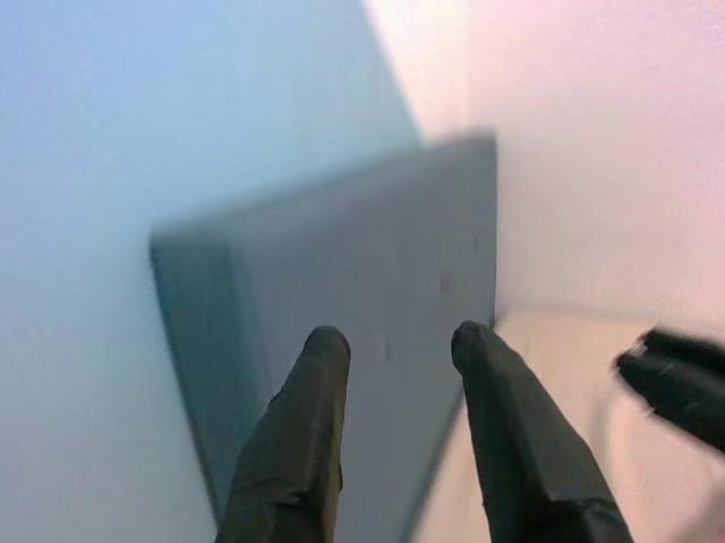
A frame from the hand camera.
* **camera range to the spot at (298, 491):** 0.07 m
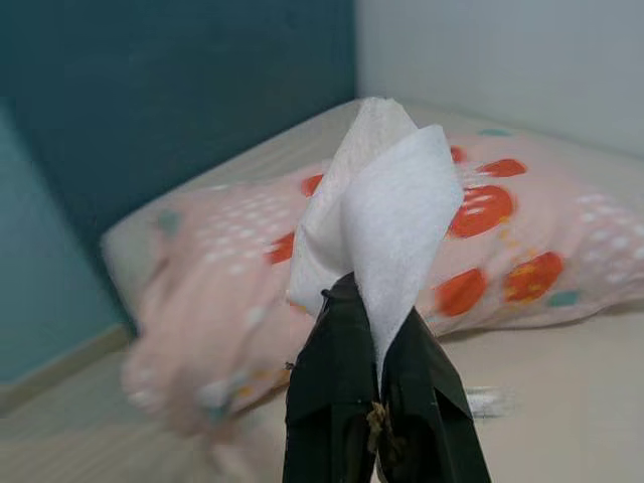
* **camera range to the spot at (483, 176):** 0.49 m
